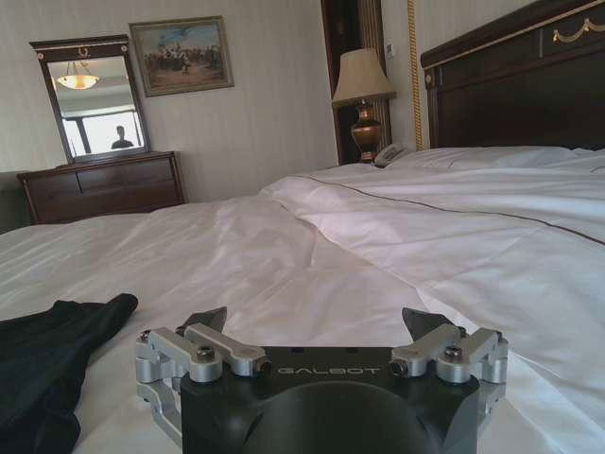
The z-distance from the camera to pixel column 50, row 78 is 3.09 m.
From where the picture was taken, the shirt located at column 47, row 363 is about 0.43 m away.
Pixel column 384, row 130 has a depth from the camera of 2.59 m.
